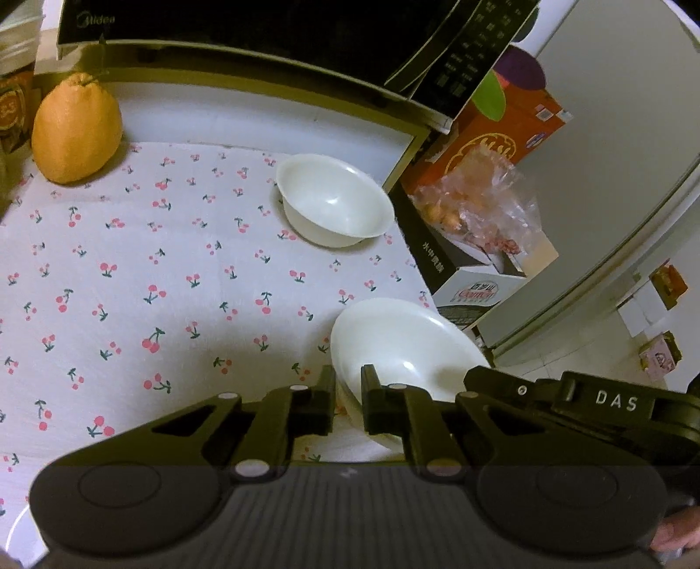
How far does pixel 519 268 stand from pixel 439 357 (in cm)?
56.5

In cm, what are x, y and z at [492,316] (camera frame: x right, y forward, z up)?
(37.0, 77.1, -4.8)

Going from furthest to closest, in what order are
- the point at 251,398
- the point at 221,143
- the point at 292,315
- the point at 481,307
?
1. the point at 481,307
2. the point at 221,143
3. the point at 292,315
4. the point at 251,398

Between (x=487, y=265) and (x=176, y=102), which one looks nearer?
(x=176, y=102)

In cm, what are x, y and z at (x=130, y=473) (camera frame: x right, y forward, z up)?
(-4.5, 4.9, -3.6)

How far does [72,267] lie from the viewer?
7.00 inches

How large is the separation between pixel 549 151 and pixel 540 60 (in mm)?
276

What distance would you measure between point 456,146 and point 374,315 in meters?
0.48

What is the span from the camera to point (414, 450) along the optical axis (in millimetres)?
66

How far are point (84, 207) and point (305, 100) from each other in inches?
10.47

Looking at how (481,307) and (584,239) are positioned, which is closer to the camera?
(584,239)

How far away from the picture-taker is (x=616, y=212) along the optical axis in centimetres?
48.4

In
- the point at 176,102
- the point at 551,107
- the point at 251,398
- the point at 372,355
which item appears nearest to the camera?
the point at 251,398

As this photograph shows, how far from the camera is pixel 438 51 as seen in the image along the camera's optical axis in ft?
0.80

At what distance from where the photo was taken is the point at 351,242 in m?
0.29

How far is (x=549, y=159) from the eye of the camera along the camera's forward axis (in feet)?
1.94

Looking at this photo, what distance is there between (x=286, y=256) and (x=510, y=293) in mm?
617

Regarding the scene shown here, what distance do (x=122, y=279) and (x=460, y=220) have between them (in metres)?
0.53

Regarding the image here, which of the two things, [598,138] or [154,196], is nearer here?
[154,196]

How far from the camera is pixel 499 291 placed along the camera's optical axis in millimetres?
670

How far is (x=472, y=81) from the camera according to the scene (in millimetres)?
308

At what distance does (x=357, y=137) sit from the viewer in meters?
0.40

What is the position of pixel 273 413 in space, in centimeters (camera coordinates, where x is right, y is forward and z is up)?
(-2.0, 8.2, -3.1)
